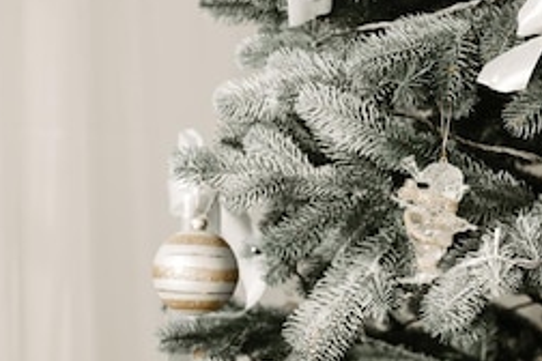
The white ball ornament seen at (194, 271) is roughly 0.09 metres across.
